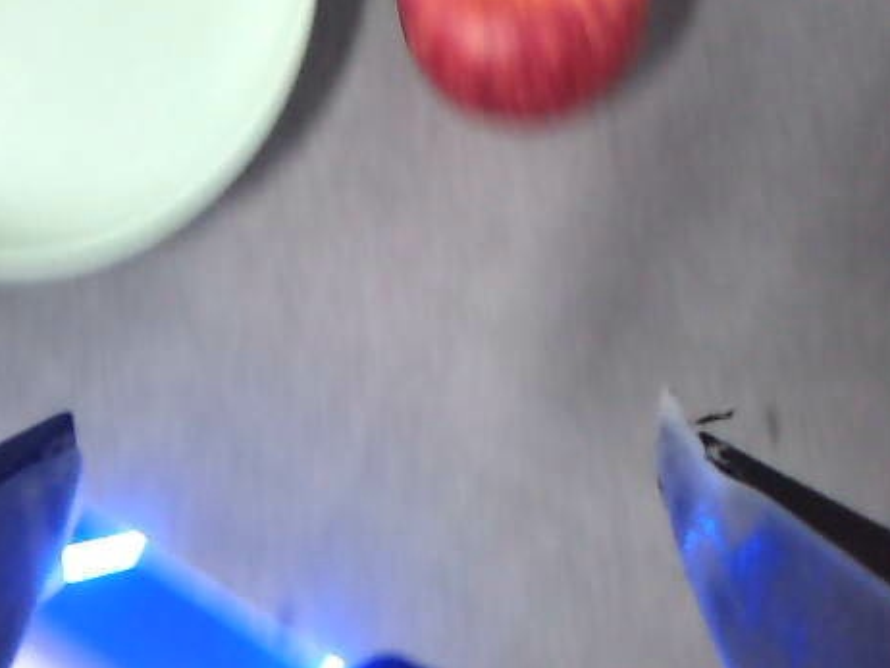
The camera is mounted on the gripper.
Input: Does the gripper undershoot the green plate @ x=45, y=12 with its fingertips when it advances 11cm in its pointing direction? (yes/no)
Output: yes
Input: If the robot's other arm moved the green plate @ x=45, y=12 into line with this gripper, toward which side of the image would it move it?
Output: right
